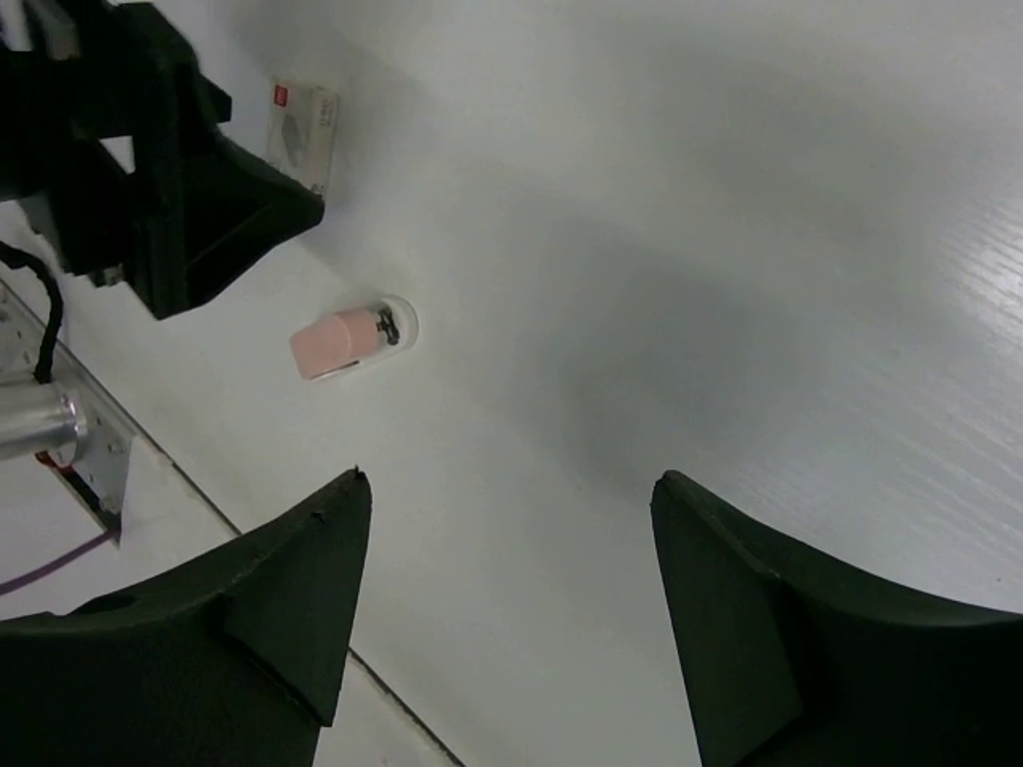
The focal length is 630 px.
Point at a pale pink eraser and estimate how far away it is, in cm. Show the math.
Position in the image: (339, 339)
Endpoints: (327, 315), (345, 364)
Span in the image = √((345 − 327)² + (364 − 315)²) = 52 px
Physical span ≈ 2.4 cm
Depth = focal length × physical span ÷ span in the image = 630 × 2.4 ÷ 52 = 29.1 cm
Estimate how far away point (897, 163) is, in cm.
18.9
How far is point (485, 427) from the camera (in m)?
0.29
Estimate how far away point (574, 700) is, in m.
0.30
